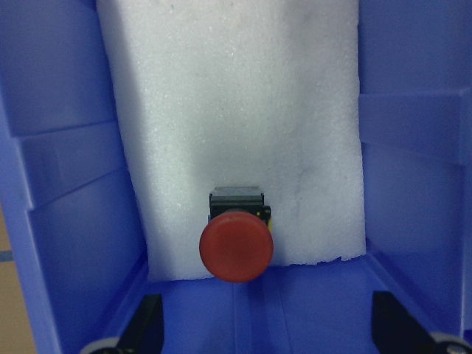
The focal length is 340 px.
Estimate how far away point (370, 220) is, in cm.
24.3
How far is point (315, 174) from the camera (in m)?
0.245
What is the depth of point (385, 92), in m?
0.198
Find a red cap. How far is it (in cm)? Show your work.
Location: (237, 246)
Opposite edges: (200, 246), (272, 246)
Size in pixels = 272 - 200 = 72 px
True size ≈ 3.7 cm
Depth = focal length * true size / size in pixels = 340 * 3.7 / 72 = 17.5 cm
